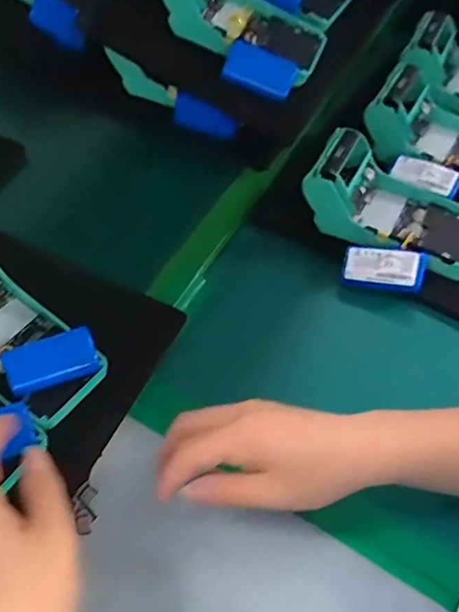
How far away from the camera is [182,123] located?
1.966 ft

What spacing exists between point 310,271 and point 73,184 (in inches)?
10.52

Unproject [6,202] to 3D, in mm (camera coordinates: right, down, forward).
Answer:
(-240, -110, 572)

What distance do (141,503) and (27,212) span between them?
0.353 metres

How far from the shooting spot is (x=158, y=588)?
13.54 inches

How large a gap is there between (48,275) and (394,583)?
36.7 centimetres

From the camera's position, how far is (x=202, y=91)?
1.855ft

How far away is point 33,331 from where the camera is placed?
41.9 centimetres

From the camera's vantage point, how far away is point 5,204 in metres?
0.572

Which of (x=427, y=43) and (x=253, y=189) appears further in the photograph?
(x=427, y=43)

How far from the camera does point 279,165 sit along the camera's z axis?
55.6cm

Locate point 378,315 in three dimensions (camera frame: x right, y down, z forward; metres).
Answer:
(0.132, 0.012, 0.513)

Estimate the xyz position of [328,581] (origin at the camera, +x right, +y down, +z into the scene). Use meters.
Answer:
(0.068, 0.192, 0.364)

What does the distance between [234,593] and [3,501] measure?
186 millimetres

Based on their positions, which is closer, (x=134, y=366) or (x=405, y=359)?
(x=134, y=366)

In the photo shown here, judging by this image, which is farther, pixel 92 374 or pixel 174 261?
pixel 174 261

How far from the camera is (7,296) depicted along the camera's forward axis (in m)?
0.437

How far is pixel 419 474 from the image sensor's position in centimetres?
34.4

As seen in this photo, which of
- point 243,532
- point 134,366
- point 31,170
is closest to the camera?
point 243,532

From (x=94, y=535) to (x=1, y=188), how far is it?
38.5cm

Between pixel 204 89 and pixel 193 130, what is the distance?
0.152 feet

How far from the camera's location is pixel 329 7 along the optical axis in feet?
2.270

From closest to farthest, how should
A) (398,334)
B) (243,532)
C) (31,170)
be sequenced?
1. (243,532)
2. (398,334)
3. (31,170)
